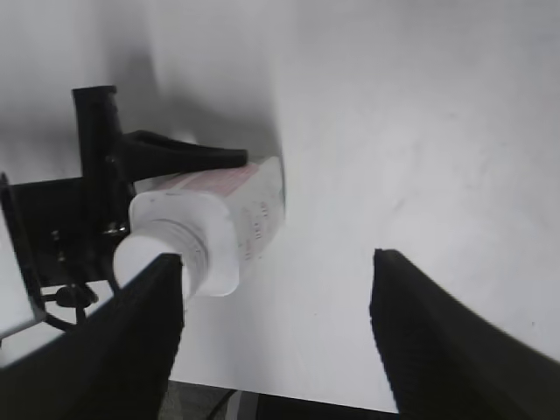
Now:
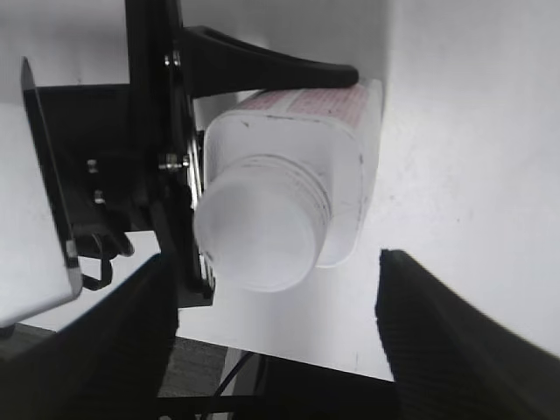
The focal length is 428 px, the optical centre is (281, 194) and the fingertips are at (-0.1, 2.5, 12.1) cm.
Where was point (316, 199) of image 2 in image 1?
[190, 246]
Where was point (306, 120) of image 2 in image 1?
[190, 194]
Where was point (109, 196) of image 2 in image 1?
[68, 255]
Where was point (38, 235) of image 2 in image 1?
[4, 283]
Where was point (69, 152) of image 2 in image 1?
[38, 227]
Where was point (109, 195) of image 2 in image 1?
[68, 254]
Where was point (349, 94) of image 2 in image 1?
[237, 171]
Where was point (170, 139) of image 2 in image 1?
[112, 212]
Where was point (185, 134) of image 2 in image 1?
[123, 208]
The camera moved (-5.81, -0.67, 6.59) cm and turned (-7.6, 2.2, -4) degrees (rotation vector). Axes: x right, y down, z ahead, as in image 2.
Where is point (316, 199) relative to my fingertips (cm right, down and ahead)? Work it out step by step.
Match in image 1: (190, 246)
Lens distortion: small
With the camera's turn undone = (190, 246) rotated by (7.6, -2.2, 4) degrees = (172, 182)
Shift in x = 172 − 316 = -144 px
Pixels from centre = 172 − 281 = -109 px
Depth = (focal length × move right − pixels from centre × move ahead) / shift = (428 × (-5.81) − (-109) × 6.59) / (-144) = (-2486.68 − (-718.31)) / (-144) = -1768.37 / (-144) = 12.3 cm
Right of the camera = (x − centre x) × depth / focal length = (316 − 281) × 12.3 / 428 = 1.0 cm
Down from the camera = (y − centre y) × depth / focal length = (199 − 194) × 12.3 / 428 = 0.1 cm
Offset = (right, down, depth) − fingertips = (1.0, 0.1, 12.3) − (-0.1, 2.5, 12.1) = (1.1, -2.4, 0.2) cm
Would closing now pinch that exact spot? no
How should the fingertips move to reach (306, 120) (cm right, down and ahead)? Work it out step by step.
Match in image 1: (190, 194)
Lens distortion: small
With the camera's turn undone = (190, 194) rotated by (7.6, -2.2, 4) degrees = (174, 130)
Shift in x = 174 − 306 = -132 px
Pixels from centre = 174 − 281 = -107 px
Depth = (focal length × move right − pixels from centre × move ahead) / shift = (428 × (-5.81) − (-107) × 6.59) / (-132) = (-2486.68 − (-705.13)) / (-132) = -1781.55 / (-132) = 13.5 cm
Right of the camera = (x − centre x) × depth / focal length = (306 − 281) × 13.5 / 428 = 0.8 cm
Down from the camera = (y − centre y) × depth / focal length = (120 − 194) × 13.5 / 428 = -2.3 cm
Offset = (right, down, depth) − fingertips = (0.8, -2.3, 13.5) − (-0.1, 2.5, 12.1) = (0.9, -4.8, 1.4) cm
Would closing now pinch that exact spot? no
